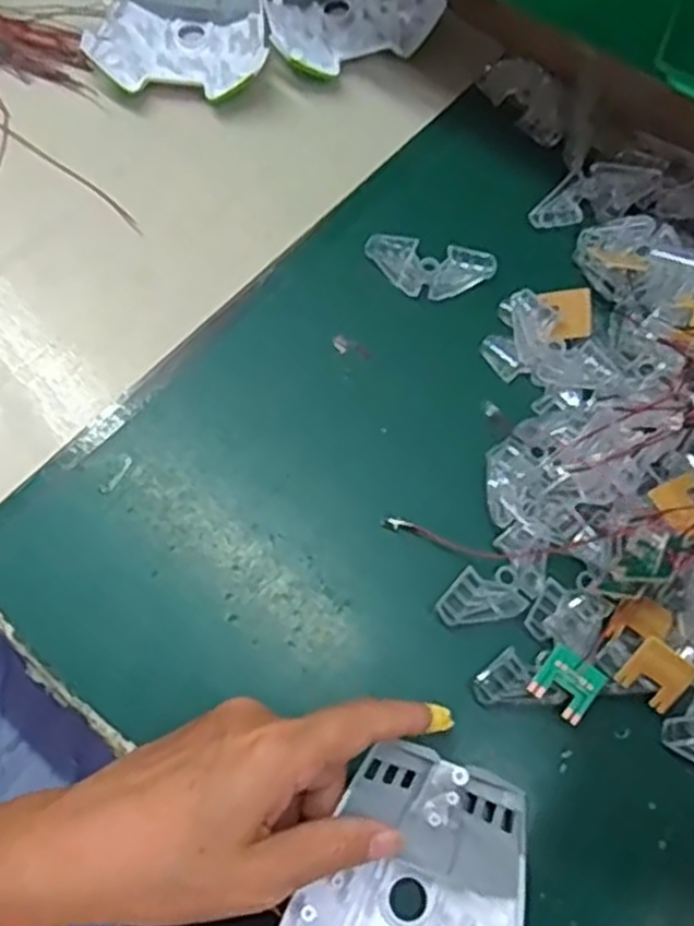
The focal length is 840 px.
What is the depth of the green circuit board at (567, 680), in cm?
36.1
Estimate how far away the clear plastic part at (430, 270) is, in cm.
44.5
